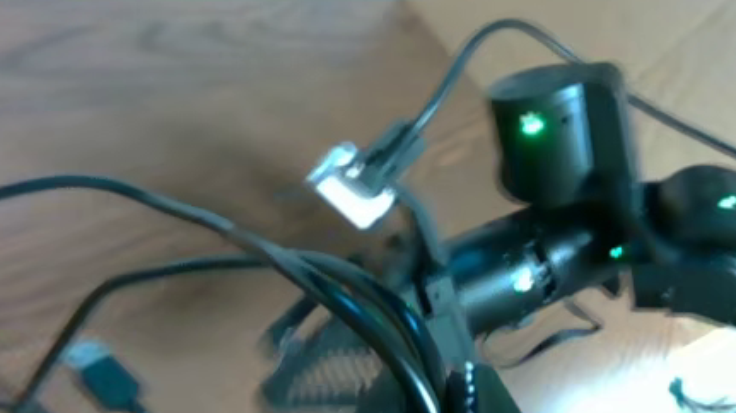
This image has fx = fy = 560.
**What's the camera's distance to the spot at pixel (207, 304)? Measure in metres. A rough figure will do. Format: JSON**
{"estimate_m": 0.47}

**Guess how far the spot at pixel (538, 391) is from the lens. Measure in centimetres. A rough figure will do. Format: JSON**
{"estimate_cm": 61}

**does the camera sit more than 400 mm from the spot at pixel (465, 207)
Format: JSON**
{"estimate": true}

